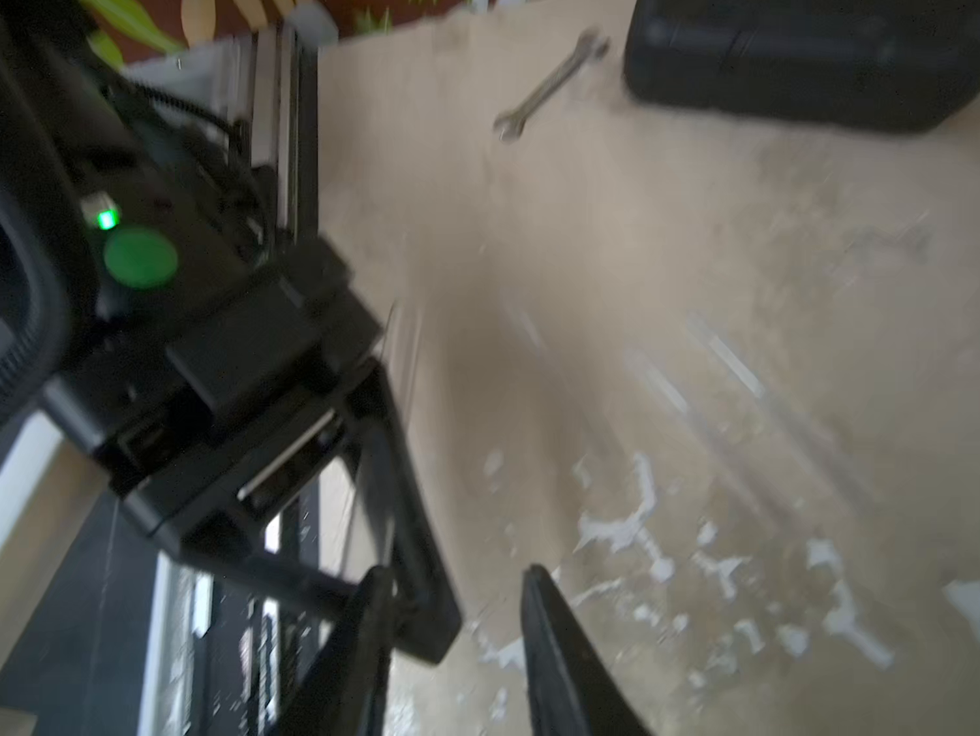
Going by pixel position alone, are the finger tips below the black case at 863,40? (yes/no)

yes

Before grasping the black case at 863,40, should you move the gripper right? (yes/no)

yes

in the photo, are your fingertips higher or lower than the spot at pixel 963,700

higher

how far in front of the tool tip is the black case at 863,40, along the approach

308 mm

